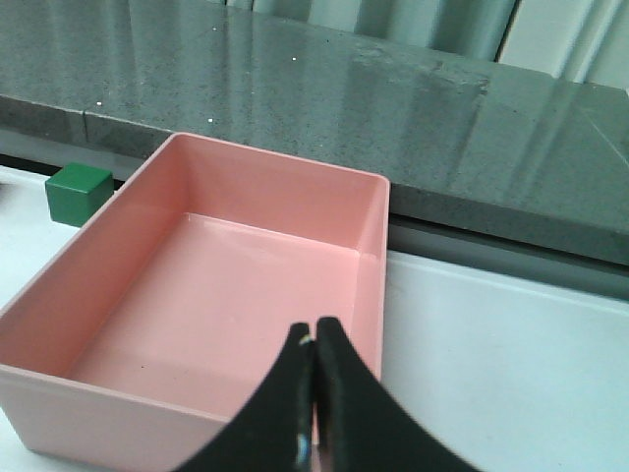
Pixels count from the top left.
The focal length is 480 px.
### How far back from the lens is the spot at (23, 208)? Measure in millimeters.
540 millimeters

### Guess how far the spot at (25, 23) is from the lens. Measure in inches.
29.0 inches

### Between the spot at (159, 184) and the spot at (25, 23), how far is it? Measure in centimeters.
45.6 centimeters

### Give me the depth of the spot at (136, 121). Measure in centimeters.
54.3 centimeters

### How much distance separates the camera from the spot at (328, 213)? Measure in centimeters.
54.6 centimeters

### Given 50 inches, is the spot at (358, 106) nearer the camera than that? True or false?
True

